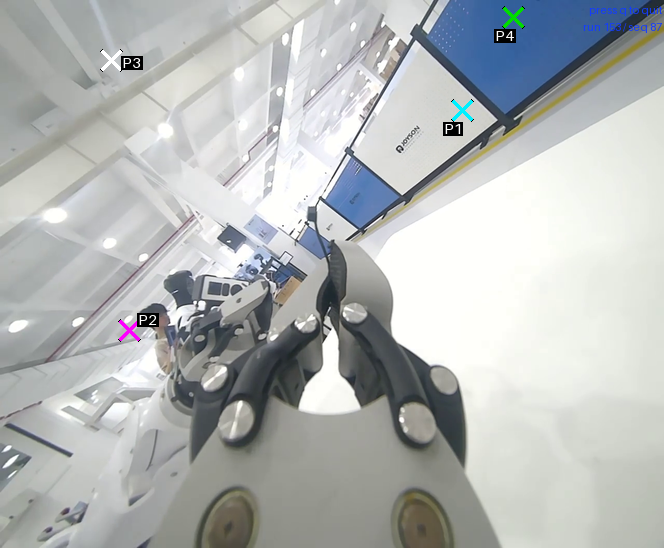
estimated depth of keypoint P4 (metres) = 1.6
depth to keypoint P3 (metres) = 4.6
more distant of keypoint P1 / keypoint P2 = keypoint P2
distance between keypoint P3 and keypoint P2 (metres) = 7.3
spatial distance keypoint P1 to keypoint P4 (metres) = 0.6
